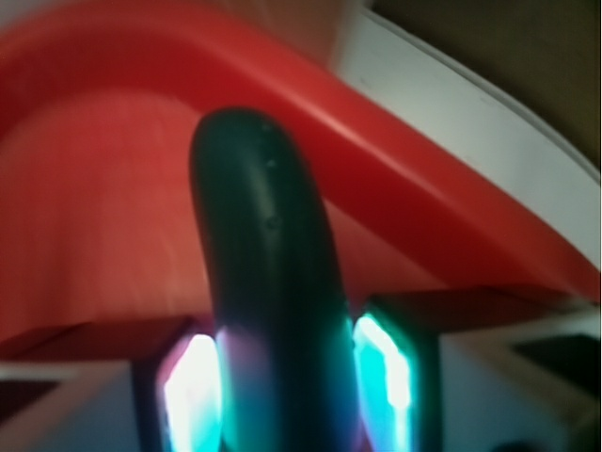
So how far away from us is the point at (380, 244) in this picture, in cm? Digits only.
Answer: 7
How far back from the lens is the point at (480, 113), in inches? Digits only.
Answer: 3
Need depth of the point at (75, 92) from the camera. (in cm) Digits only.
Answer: 8
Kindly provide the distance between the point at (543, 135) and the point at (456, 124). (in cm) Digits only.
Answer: 3
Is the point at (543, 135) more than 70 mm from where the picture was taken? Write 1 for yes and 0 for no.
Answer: 1
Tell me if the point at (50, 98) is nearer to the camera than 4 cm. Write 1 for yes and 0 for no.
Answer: 0
